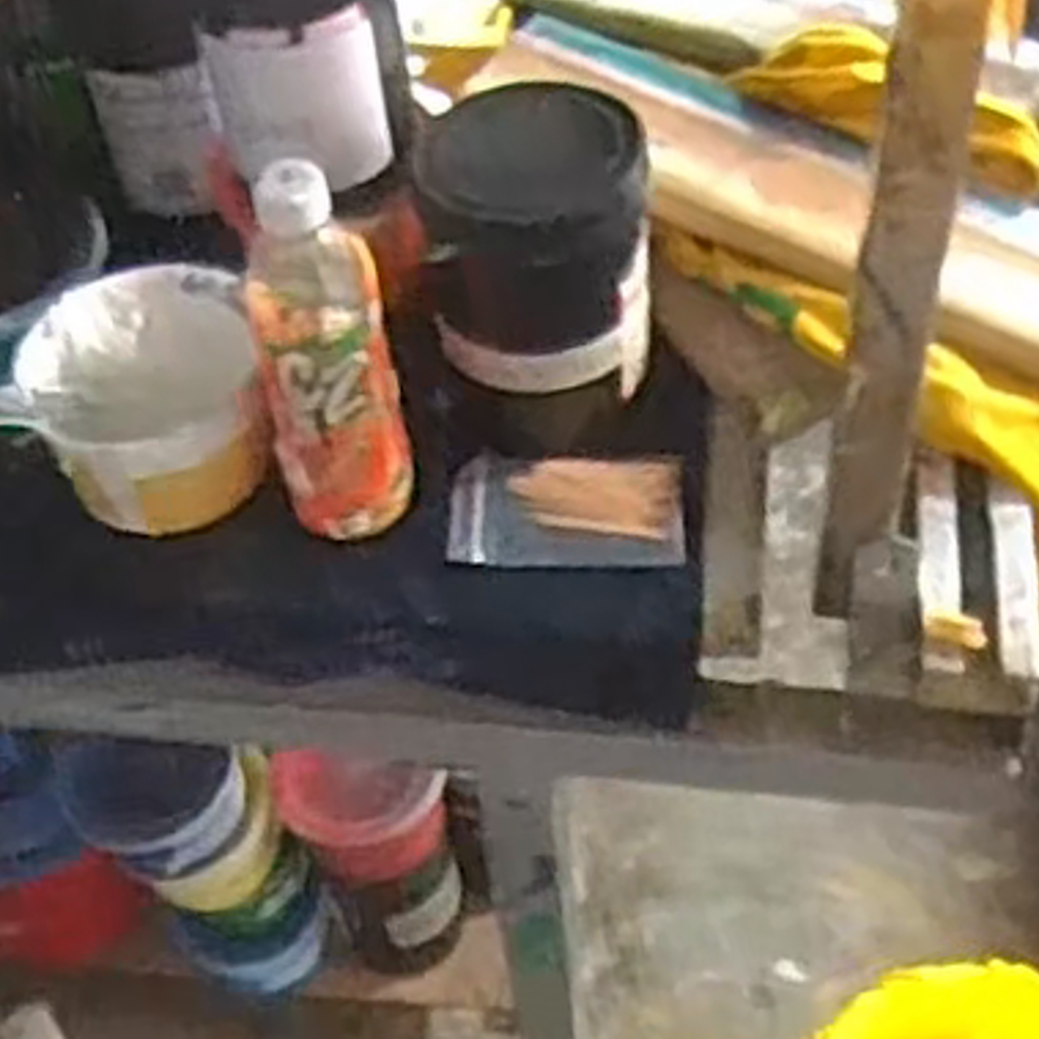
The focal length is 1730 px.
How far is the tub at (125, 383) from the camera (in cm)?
89.6
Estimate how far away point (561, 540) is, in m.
0.868
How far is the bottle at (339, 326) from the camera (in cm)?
80.7
